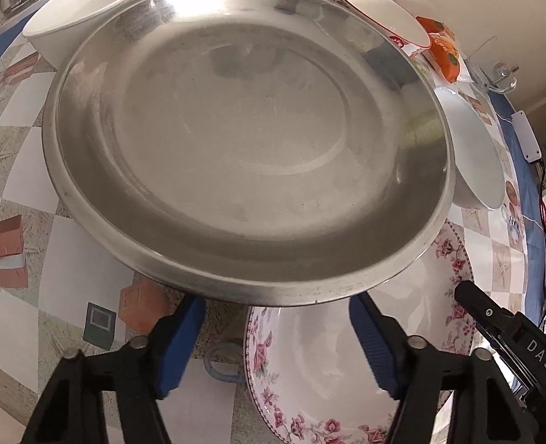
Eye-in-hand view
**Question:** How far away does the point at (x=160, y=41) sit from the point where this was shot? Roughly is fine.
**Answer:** 13 cm

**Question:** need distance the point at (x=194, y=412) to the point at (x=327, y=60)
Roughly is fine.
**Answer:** 25 cm

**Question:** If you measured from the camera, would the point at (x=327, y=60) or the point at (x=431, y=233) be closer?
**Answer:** the point at (x=431, y=233)

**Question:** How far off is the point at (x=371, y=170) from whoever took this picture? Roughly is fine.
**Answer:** 14 cm

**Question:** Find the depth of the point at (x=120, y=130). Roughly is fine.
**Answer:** 11 cm

